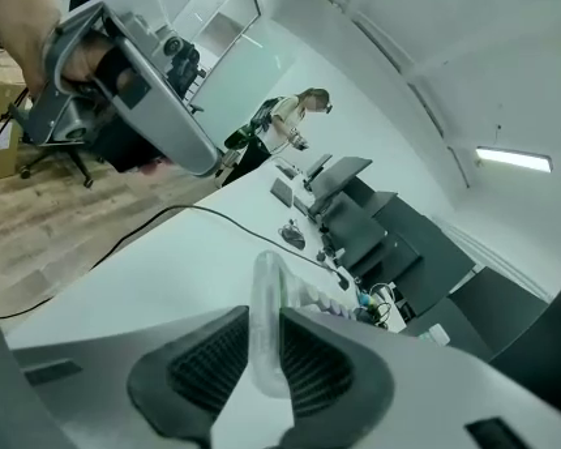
depth at the surface at 304,51: 254.7 cm
distance the surface at 397,81 to the surface at 304,51: 171.9 cm
direct distance the surface at 439,285–the surface at 193,129: 97.2 cm
closer: the surface at 127,216 or the surface at 343,263: The surface at 343,263
